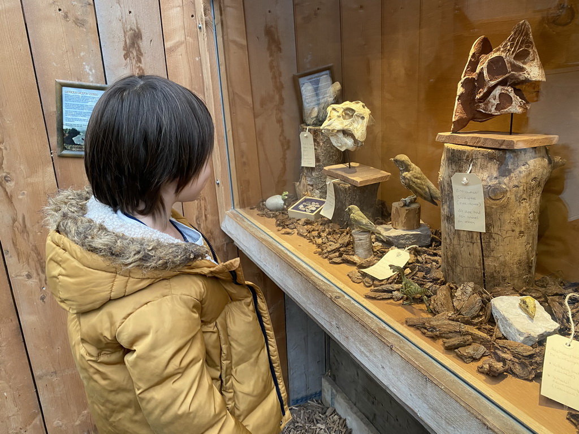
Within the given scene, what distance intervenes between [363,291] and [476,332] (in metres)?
0.29

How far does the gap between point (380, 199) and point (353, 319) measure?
0.64 m

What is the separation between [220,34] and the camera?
164 cm

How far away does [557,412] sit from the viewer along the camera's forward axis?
2.14 feet

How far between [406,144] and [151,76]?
848mm

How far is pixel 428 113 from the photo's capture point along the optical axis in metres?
1.29

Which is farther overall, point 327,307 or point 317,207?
point 317,207

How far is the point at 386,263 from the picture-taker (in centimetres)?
119

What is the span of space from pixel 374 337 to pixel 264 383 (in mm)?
338

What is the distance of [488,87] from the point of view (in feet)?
3.27

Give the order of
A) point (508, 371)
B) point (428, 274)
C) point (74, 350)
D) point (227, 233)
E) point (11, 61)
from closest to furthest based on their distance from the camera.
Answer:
point (508, 371) → point (74, 350) → point (428, 274) → point (11, 61) → point (227, 233)

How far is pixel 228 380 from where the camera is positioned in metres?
0.99

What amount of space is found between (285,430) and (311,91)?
65.6 inches

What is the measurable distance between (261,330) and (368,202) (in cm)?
66

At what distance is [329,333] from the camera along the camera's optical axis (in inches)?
43.3

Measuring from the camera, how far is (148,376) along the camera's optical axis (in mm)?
772

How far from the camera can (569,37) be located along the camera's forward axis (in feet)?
2.88

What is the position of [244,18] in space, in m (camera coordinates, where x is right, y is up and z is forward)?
(-0.17, 0.77, 1.61)

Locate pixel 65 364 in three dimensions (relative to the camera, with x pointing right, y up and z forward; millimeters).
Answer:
(-958, -632, 1779)

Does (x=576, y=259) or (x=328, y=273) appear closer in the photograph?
(x=576, y=259)

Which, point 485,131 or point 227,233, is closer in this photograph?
point 485,131

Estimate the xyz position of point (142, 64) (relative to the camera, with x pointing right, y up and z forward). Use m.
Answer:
(-0.59, 0.61, 1.66)

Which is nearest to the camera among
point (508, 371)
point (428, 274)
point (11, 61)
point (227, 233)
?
point (508, 371)
